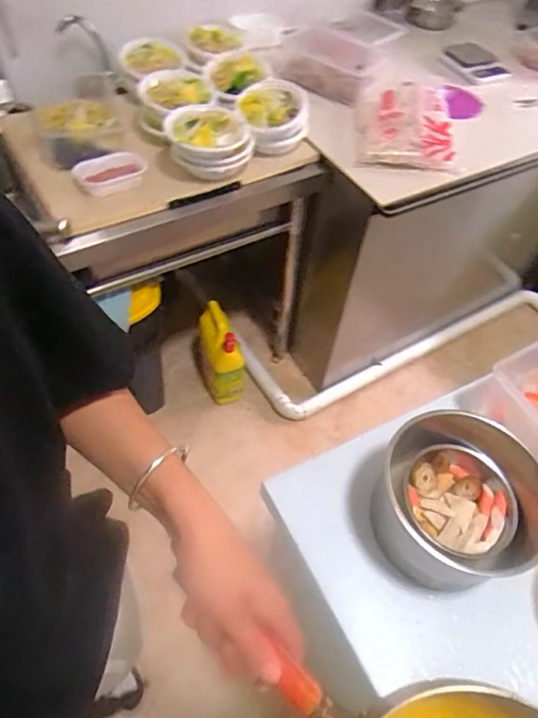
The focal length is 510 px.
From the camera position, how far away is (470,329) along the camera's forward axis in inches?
73.12

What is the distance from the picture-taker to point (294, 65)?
4.354 ft

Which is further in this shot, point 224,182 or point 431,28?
point 431,28

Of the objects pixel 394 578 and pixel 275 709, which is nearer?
pixel 394 578

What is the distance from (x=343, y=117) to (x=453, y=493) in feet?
3.224

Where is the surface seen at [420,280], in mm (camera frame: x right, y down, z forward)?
(475, -247, 1605)

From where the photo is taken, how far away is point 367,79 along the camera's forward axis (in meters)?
1.283

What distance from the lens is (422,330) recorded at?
1.732m

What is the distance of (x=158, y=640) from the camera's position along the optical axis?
1318 millimetres

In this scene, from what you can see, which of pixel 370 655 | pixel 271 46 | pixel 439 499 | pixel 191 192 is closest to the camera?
pixel 370 655

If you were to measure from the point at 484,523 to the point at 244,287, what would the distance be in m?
1.229

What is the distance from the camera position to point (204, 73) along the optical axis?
1.228 m

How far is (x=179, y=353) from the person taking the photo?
174.4 centimetres

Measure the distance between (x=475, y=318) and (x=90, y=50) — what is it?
147.7cm

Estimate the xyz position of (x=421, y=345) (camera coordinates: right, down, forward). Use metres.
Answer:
(0.523, -0.047, 1.757)

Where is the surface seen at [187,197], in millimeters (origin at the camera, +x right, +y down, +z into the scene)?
(-167, -333, 1056)

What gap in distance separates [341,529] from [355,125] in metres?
0.972

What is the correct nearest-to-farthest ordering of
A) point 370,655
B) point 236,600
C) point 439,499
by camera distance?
1. point 236,600
2. point 370,655
3. point 439,499

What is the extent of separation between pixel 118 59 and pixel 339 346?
999mm

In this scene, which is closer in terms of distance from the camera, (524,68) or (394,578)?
(394,578)

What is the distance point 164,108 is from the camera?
1.135m

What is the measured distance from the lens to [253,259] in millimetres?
1625

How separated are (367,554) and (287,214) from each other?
83.0 cm
